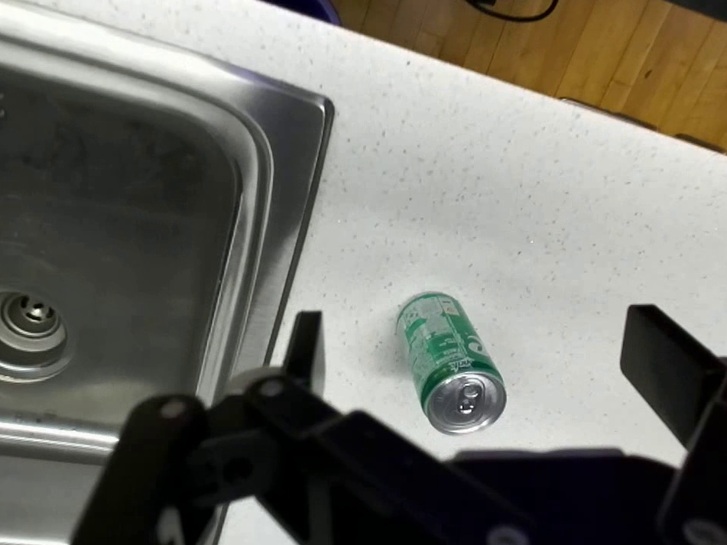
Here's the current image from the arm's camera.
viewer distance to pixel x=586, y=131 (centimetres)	39.9
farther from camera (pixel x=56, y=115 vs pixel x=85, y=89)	pixel x=56, y=115
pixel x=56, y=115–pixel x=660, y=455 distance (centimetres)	64.8
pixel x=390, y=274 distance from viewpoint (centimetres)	43.0
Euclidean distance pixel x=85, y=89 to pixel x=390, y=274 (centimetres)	24.1
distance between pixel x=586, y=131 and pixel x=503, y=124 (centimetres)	6.4
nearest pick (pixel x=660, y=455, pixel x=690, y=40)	pixel x=660, y=455
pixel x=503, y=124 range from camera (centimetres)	38.8
